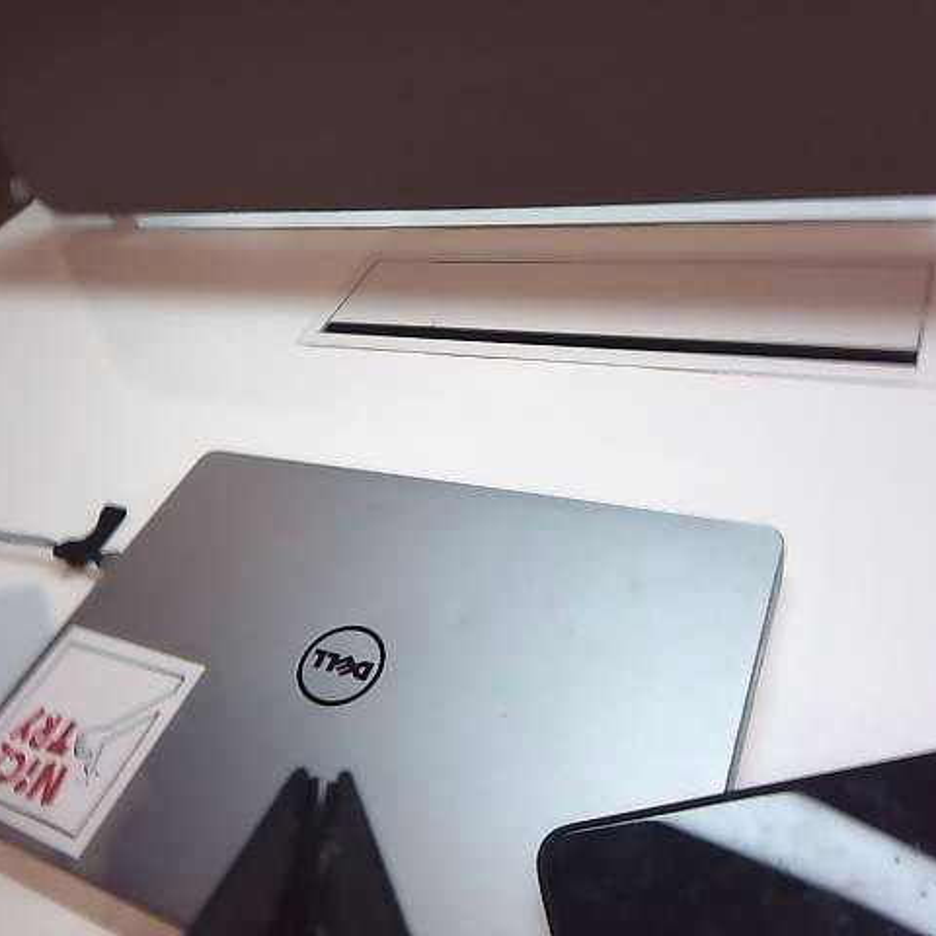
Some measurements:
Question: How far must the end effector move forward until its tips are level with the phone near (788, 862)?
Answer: 11.2 cm

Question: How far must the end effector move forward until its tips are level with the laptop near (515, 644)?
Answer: 21.5 cm

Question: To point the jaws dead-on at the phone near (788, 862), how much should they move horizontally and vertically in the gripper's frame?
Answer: right: 12.5 cm / down: 16.8 cm

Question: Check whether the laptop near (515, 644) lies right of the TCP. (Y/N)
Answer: Y

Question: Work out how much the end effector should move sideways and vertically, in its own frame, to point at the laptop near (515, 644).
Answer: right: 4.9 cm / down: 17.5 cm

